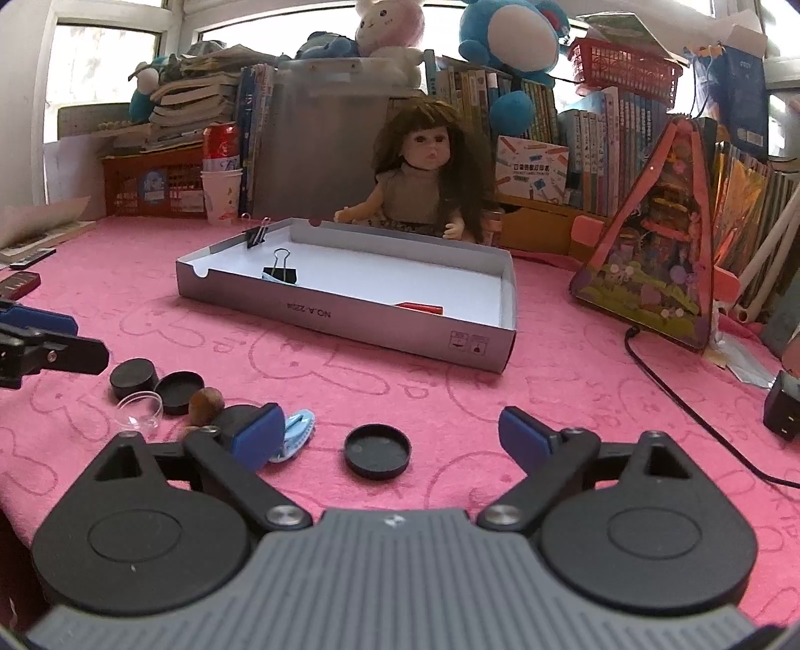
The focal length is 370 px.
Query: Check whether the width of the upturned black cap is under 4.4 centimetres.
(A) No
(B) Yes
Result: (B) Yes
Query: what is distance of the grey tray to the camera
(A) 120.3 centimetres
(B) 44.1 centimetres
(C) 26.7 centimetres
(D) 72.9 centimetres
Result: (C) 26.7 centimetres
